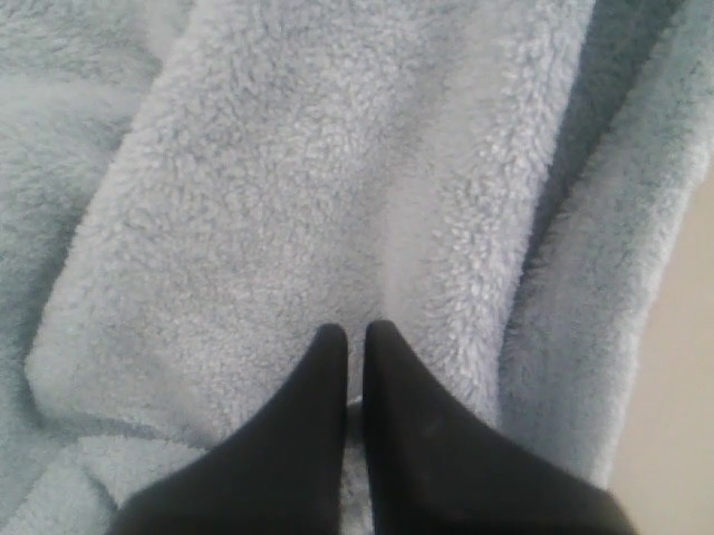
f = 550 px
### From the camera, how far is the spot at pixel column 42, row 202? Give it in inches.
~5.5 inches.

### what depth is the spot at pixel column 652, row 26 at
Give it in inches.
~5.0 inches.

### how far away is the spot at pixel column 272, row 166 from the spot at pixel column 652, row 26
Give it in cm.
~9.3 centimeters.

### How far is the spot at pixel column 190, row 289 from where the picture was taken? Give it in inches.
~5.9 inches.

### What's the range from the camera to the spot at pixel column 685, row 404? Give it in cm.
~15.9 centimeters.

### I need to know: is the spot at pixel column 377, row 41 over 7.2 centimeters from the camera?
Yes.

